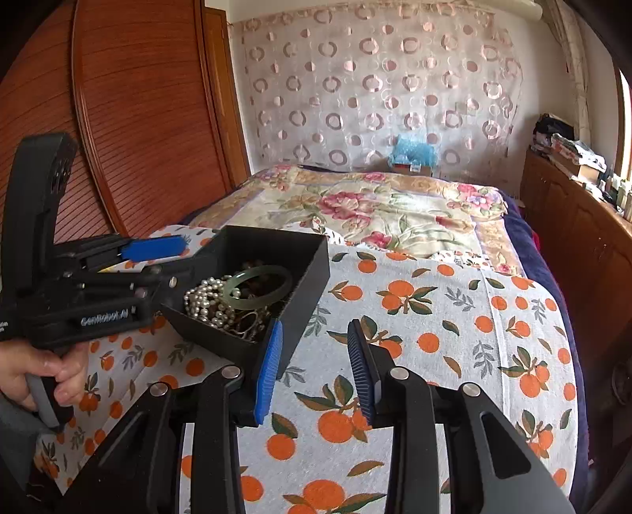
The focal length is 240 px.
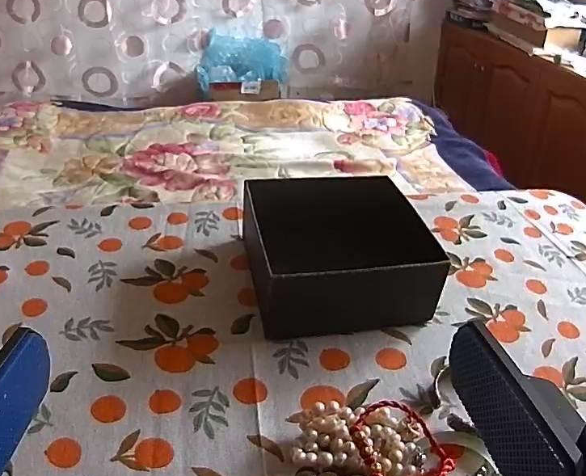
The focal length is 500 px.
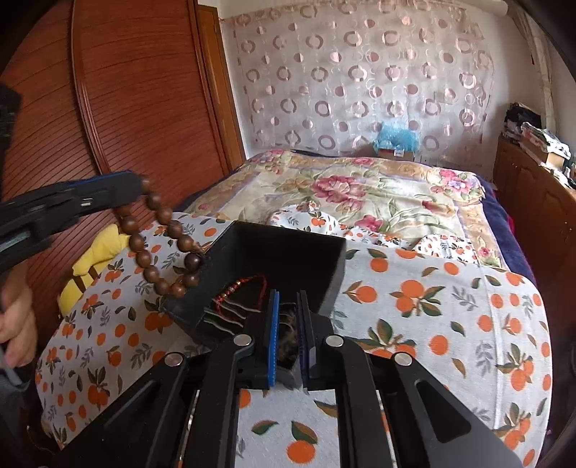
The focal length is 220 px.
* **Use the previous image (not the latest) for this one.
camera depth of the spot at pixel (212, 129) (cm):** 136.8
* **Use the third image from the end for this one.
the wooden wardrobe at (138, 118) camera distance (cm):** 65.2
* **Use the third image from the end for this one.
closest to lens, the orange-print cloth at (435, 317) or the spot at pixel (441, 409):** spot at pixel (441, 409)
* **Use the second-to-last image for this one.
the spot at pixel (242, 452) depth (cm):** 26.2
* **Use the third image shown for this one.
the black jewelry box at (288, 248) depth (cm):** 22.7
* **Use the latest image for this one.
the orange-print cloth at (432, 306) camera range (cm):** 18.5
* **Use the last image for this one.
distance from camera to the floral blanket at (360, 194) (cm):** 91.2
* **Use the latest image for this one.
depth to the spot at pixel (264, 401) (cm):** 14.8
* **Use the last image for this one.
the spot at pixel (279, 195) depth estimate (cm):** 100.2
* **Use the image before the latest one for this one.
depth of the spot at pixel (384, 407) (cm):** 28.5
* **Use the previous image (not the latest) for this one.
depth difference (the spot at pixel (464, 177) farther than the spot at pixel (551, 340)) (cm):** 90.3
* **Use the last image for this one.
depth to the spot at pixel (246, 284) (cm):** 24.1
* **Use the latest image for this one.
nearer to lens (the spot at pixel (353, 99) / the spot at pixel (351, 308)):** spot at pixel (351, 308)
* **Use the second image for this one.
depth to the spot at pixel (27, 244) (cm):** 39.7
